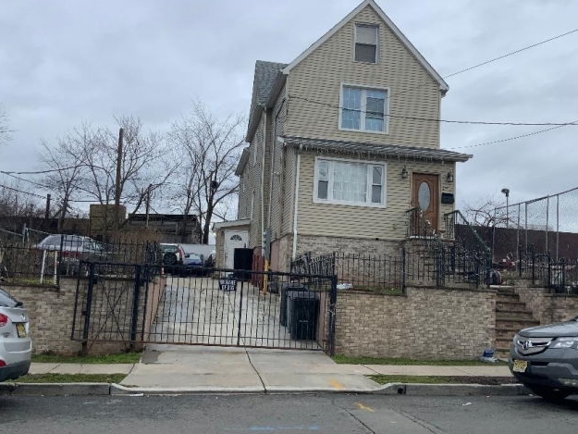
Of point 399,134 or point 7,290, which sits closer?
point 7,290

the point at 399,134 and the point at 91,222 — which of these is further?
the point at 91,222

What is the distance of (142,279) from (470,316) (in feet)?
23.1

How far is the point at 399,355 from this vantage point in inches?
537

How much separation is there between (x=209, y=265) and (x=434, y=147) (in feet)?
59.8

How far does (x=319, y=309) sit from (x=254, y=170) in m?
15.6

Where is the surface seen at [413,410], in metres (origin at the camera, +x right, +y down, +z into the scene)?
(1.71, 2.65, 8.80)

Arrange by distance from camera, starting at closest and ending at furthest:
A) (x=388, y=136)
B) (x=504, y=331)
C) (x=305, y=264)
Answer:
(x=504, y=331) → (x=305, y=264) → (x=388, y=136)

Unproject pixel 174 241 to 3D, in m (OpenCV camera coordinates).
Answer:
(-9.53, 1.99, 53.20)

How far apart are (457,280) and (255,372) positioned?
20.0 ft

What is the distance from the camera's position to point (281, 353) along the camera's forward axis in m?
13.2

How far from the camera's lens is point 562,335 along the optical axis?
8.83 metres

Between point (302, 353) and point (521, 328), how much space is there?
220 inches

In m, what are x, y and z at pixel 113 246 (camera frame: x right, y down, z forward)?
(-3.66, 0.61, 13.31)

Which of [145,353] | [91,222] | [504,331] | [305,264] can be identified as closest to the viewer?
[145,353]

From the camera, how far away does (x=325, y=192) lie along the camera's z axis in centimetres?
2105

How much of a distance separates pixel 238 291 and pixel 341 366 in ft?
37.2

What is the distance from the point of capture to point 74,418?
7.64m

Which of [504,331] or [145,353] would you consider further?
[504,331]

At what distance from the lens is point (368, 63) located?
21979mm

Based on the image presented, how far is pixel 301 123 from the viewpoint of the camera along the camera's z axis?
69.8ft

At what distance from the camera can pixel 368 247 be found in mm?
20889

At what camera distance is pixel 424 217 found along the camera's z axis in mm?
21273
